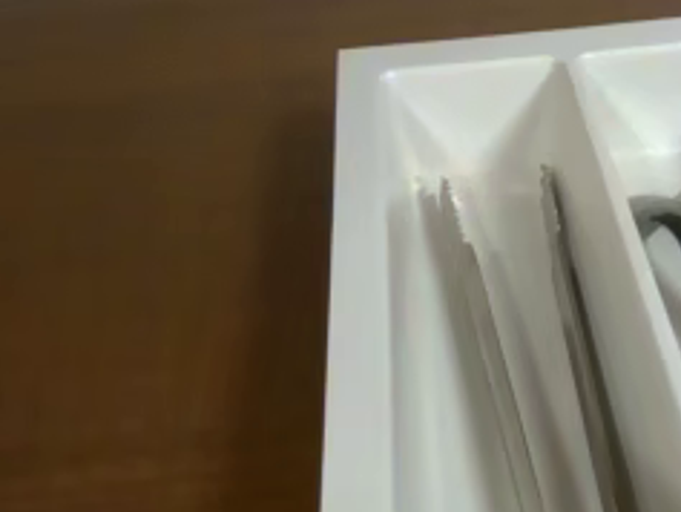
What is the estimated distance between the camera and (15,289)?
1.248ft

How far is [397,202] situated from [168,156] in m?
0.139

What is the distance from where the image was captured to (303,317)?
1.129 ft

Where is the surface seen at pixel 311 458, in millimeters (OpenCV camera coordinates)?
(-9, 64, 295)

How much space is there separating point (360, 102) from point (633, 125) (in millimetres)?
115

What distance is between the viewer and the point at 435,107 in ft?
1.248

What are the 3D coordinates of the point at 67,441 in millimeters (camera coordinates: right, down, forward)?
(-90, 62, 315)

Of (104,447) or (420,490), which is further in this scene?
(104,447)

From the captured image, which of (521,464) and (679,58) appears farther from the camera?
(679,58)

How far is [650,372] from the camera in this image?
254mm

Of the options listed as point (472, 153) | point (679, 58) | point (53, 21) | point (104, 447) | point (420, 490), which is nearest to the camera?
point (420, 490)

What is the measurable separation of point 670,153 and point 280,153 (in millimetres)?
171

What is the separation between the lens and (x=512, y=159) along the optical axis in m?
0.386

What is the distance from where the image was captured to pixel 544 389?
0.300 meters

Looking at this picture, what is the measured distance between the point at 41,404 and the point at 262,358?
0.078 meters

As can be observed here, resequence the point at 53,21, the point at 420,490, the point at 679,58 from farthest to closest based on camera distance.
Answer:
the point at 53,21 → the point at 679,58 → the point at 420,490

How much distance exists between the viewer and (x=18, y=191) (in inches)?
17.05

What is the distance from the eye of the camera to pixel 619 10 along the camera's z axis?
19.34 inches

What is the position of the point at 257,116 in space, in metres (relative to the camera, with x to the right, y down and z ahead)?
(-0.039, -0.067, 0.455)

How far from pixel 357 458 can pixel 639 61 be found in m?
0.219

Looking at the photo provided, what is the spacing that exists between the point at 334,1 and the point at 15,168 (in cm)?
20.4

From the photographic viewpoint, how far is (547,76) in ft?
1.212

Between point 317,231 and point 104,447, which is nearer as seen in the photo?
point 104,447
